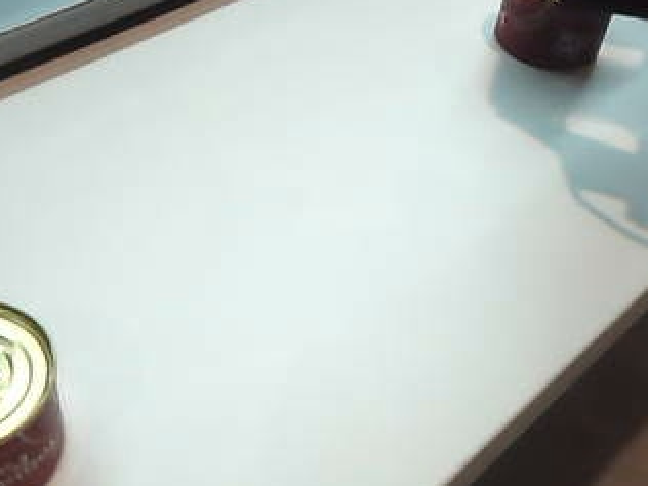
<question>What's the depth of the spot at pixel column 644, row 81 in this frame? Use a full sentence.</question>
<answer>Measured from the camera, the spot at pixel column 644, row 81 is 45.6 centimetres away.</answer>
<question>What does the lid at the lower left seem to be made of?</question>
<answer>It seems to be made of metal.</answer>
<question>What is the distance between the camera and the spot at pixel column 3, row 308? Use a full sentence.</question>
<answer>Measured from the camera, the spot at pixel column 3, row 308 is 27.0 centimetres away.</answer>
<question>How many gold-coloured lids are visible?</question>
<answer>There is one gold-coloured lid visible.</answer>
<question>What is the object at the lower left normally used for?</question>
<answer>Storing preserved food</answer>
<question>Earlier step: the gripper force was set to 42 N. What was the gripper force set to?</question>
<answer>The gripper force was set to 42 N.</answer>
